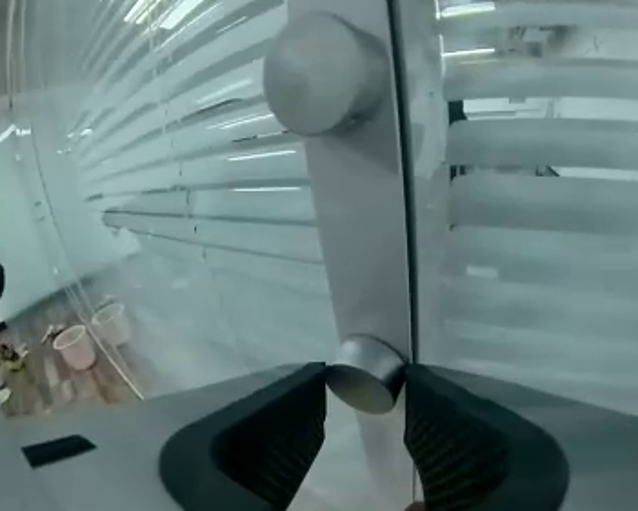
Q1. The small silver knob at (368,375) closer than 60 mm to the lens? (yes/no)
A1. no

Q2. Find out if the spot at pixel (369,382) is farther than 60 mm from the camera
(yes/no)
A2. yes

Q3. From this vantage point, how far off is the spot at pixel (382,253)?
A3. 93 mm

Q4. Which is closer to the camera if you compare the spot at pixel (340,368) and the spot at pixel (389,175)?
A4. the spot at pixel (389,175)

